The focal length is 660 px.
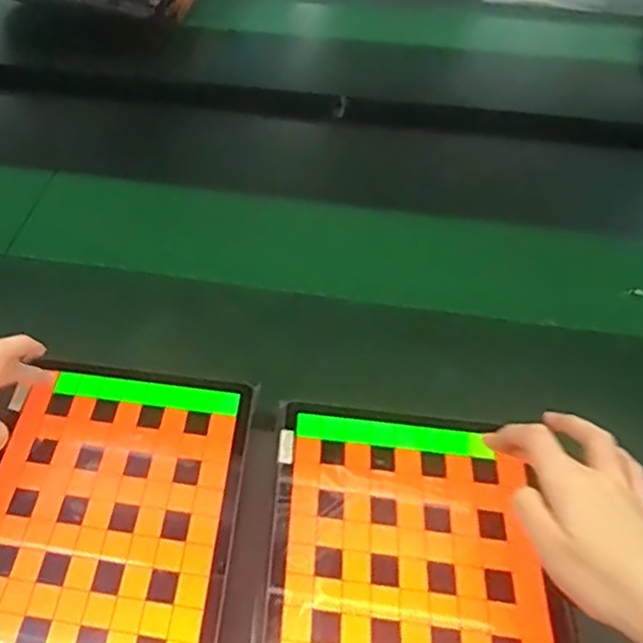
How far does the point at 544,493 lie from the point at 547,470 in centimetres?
1.3

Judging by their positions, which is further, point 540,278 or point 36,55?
point 36,55

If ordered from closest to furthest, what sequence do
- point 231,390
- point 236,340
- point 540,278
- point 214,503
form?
1. point 214,503
2. point 231,390
3. point 236,340
4. point 540,278

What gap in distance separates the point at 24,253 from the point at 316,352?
0.931 feet

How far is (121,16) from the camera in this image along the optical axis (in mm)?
848

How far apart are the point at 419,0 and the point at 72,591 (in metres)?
1.005

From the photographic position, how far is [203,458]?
425 mm

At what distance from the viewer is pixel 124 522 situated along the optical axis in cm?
39.3

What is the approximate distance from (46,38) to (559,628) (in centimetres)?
87.1

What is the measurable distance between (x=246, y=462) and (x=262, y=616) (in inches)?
3.66

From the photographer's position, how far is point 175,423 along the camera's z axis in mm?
439

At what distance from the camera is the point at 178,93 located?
758 mm

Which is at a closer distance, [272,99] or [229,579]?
[229,579]

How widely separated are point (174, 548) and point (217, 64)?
815 mm

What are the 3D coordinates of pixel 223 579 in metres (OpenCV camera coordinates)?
(-0.058, 0.148, 0.380)

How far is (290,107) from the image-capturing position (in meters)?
0.763

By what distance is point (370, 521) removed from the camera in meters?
0.413

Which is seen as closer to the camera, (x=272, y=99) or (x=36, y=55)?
(x=272, y=99)

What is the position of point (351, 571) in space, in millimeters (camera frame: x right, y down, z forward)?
(15, 144, 394)

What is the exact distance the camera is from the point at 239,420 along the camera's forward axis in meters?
0.444

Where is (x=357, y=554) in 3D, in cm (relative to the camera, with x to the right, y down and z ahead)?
(1.9, 13.7, 40.0)

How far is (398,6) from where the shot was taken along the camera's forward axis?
3.510 ft

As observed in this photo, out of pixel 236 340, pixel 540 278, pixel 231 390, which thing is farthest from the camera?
pixel 540 278
